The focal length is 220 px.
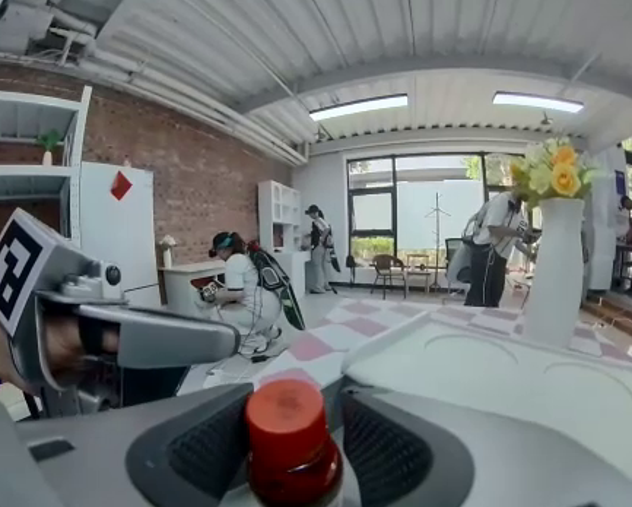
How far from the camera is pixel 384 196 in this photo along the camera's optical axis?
14.232 ft

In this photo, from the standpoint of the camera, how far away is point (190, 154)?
94.31 inches

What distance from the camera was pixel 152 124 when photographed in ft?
6.205

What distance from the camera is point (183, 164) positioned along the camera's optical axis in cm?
230.9

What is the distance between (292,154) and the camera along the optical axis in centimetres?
399.7

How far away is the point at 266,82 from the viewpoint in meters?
2.425

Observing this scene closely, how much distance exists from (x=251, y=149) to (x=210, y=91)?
119.6 centimetres

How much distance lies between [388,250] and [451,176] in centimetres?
188.9

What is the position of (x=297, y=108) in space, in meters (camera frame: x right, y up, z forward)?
(-0.256, 2.220, 3.100)

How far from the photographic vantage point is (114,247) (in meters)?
1.162

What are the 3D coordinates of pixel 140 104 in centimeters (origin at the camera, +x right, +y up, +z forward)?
(-181.0, 165.2, 172.4)

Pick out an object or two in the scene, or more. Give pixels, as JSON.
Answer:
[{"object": "small bottle", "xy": [294, 469]}]

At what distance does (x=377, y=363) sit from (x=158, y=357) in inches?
6.21

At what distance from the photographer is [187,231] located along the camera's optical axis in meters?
2.402

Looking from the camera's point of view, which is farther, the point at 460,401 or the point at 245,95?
the point at 245,95

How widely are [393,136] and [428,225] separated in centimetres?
179.1

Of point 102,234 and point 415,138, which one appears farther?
point 415,138

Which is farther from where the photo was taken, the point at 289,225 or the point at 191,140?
the point at 289,225
